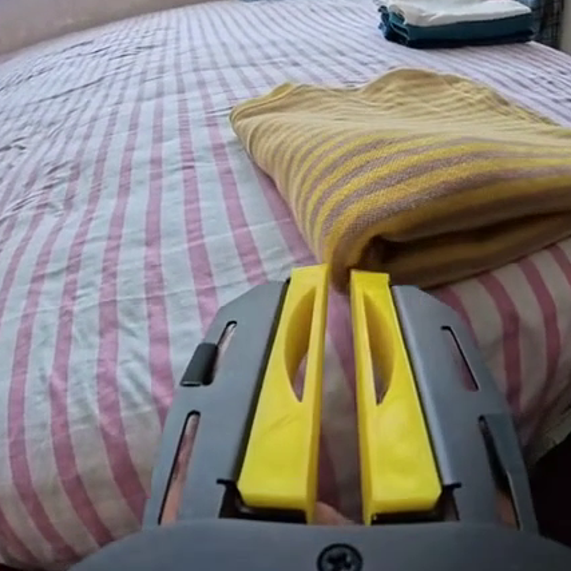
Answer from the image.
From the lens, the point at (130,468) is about 20.7 centimetres away.
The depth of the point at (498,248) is 24.6 centimetres.
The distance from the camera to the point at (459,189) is 21.1 centimetres.
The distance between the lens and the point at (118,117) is 56.9 centimetres.
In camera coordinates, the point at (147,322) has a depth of 26.4 centimetres.
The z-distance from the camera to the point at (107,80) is 76.1 centimetres.
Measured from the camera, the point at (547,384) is 25.6 centimetres away.
